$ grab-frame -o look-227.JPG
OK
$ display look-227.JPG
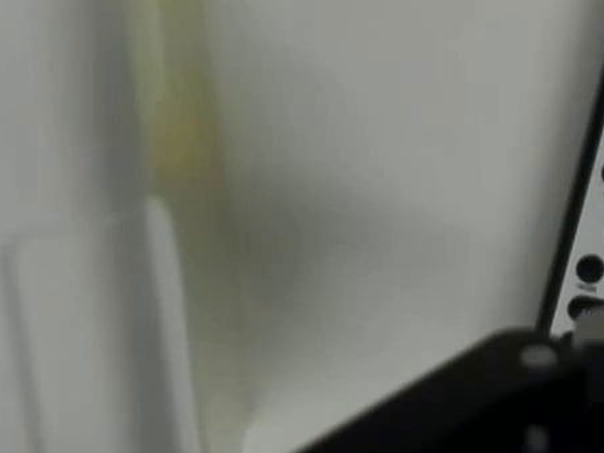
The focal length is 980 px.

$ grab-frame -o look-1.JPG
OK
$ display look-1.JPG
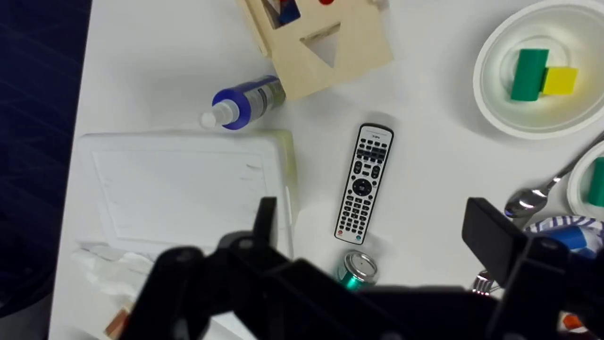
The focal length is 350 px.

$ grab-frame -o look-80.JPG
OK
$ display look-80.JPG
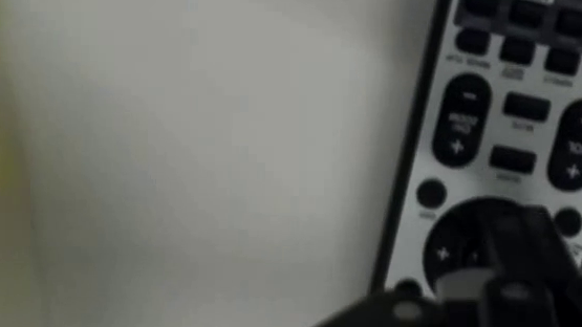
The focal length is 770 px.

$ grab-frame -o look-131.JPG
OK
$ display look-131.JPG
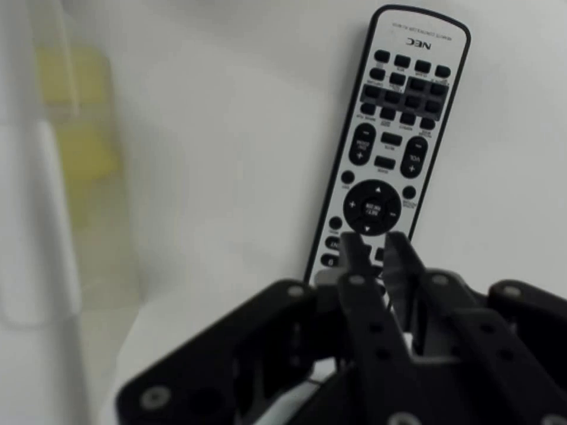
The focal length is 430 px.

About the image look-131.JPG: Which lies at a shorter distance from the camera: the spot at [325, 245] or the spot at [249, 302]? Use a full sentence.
Between the spot at [325, 245] and the spot at [249, 302], the one that comes first in depth is the spot at [249, 302].
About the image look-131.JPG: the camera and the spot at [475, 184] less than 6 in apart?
no
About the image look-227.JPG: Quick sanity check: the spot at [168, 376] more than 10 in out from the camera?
no
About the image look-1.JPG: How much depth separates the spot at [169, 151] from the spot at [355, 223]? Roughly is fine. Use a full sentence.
The front-to-back separation from the spot at [169, 151] back to the spot at [355, 223] is 3 in.
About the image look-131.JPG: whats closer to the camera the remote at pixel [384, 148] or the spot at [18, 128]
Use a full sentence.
Looking at the remote at pixel [384, 148] and the spot at [18, 128], the camera sits closer to the spot at [18, 128].
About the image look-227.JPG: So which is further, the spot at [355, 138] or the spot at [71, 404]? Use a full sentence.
From the camera's viewpoint, the farther of the spot at [355, 138] and the spot at [71, 404] is the spot at [355, 138].
